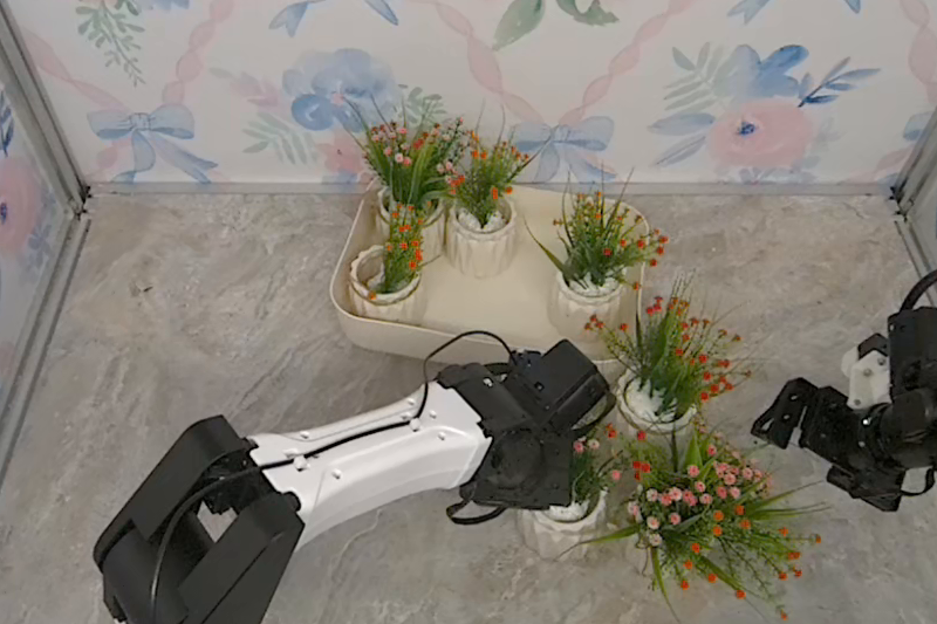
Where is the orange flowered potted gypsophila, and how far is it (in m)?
(392, 267), 1.029 m
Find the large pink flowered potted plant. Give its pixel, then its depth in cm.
(705, 514), 76.3 cm
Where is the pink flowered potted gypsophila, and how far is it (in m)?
(408, 163), 1.042 m
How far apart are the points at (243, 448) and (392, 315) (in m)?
0.530
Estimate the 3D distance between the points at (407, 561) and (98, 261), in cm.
58.0
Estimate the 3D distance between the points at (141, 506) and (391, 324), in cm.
53.1
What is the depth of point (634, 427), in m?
0.924
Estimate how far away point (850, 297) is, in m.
1.128
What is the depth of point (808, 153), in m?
1.236
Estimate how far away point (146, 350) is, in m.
1.066
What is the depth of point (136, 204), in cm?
122.5
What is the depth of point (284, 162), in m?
1.241
